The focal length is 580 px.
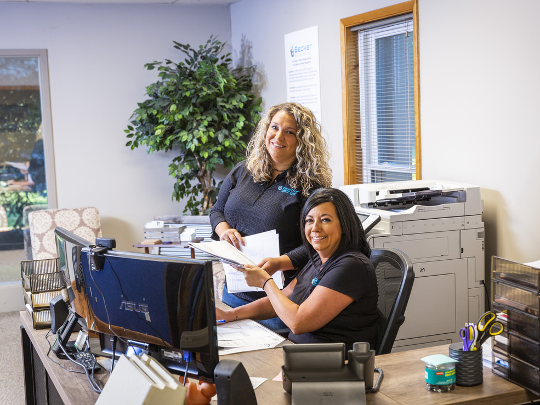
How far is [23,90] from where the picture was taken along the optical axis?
5.19 metres

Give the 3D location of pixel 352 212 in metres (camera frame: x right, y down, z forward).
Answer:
(0.28, 0.03, 2.00)

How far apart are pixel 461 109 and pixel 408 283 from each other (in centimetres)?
166

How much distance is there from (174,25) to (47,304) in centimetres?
385

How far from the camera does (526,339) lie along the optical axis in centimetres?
155

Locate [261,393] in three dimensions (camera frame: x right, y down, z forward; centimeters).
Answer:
(-2, 51, 156)

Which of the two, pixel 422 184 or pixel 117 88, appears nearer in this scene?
pixel 422 184

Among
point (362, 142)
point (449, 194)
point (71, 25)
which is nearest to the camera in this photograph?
point (449, 194)

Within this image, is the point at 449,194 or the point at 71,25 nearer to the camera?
the point at 449,194

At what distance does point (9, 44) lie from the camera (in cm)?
505

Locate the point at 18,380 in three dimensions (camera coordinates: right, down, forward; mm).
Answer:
(-1585, 1122, 3696)

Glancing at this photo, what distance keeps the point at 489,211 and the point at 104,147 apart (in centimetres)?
355

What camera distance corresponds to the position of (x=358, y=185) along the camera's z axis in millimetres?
3292

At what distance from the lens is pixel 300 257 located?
90.8 inches

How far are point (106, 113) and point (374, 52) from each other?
2619mm

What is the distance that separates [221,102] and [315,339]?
3.33 metres

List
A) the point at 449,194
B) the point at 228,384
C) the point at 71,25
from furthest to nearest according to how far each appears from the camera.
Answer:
the point at 71,25 > the point at 449,194 > the point at 228,384

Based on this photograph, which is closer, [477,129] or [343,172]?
[477,129]

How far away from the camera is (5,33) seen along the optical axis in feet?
16.5

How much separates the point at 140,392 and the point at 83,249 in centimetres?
62

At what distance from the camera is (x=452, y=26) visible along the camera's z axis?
3.32 m

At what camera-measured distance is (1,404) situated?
335 centimetres

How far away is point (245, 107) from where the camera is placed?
5.29 m
